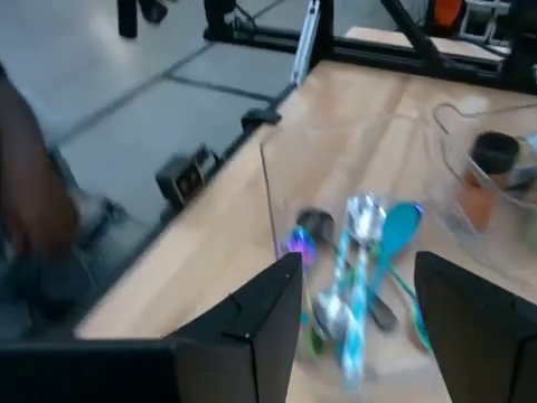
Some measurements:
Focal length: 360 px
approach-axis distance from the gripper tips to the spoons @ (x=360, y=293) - 193 mm
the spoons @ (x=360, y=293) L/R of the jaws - right
